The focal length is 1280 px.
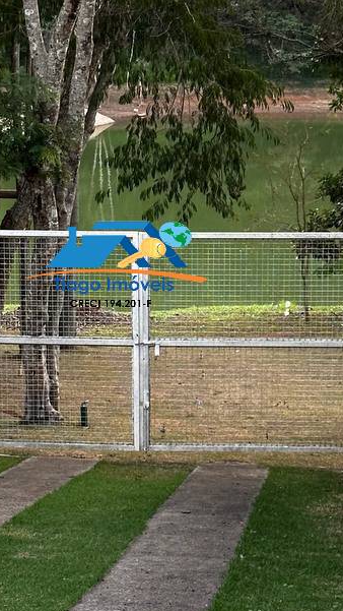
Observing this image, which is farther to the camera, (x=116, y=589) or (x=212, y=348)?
(x=212, y=348)

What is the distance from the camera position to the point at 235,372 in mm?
10762

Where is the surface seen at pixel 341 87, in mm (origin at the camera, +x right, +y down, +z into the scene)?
(2610, -3338, 19707)

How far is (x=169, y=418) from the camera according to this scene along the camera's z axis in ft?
36.8

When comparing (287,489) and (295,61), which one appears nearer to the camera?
(287,489)

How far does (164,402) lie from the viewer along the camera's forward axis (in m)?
11.2

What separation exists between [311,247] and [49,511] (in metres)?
3.71

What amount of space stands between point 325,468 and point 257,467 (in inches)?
22.5

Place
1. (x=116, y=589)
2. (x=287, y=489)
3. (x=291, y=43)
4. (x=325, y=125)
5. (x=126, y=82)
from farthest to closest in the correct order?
(x=325, y=125), (x=291, y=43), (x=126, y=82), (x=287, y=489), (x=116, y=589)

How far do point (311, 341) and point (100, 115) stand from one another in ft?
66.3

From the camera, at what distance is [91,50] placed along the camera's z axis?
545 inches

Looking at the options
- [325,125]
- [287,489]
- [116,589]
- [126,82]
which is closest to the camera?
[116,589]

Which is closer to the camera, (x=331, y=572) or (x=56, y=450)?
(x=331, y=572)

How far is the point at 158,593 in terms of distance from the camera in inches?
257

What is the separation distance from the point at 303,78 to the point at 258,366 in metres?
23.8

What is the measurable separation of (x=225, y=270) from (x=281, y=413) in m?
1.32

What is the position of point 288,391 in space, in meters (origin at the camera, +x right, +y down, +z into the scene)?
(0.96, 0.70, 10.55)

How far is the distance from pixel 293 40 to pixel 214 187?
323 centimetres

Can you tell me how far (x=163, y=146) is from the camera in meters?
18.5

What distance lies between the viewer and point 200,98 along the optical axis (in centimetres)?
1774

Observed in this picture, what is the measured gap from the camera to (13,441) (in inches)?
430

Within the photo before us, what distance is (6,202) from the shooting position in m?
23.4

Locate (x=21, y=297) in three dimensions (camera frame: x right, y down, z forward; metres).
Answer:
(-1.29, -0.07, 11.01)
